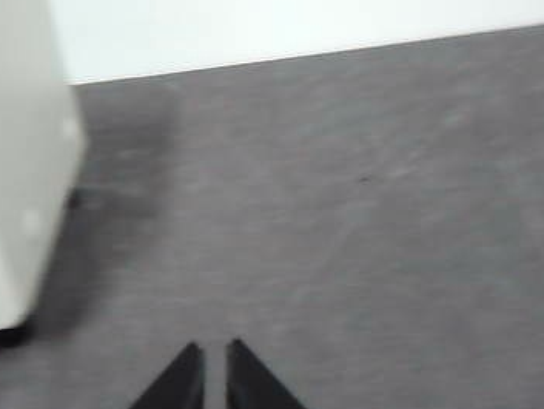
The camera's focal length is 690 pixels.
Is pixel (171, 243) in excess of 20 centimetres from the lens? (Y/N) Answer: Y
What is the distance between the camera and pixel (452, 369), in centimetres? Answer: 31.5 centimetres
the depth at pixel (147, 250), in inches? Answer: 16.5 inches
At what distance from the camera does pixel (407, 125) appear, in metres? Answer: 0.545 metres
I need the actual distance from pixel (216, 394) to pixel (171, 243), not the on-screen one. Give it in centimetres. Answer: 13.4 centimetres
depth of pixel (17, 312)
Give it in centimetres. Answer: 31.5 centimetres
